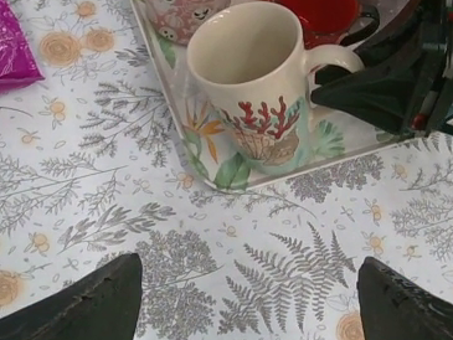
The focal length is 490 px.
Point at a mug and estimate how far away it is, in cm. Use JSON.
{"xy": [248, 60], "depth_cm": 42.1}
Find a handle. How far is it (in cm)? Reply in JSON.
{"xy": [367, 11], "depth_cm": 49.8}
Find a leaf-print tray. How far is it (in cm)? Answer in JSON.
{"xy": [345, 138], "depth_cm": 53.8}
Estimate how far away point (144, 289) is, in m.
0.440
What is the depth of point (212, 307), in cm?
45.1
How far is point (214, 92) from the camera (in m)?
0.372
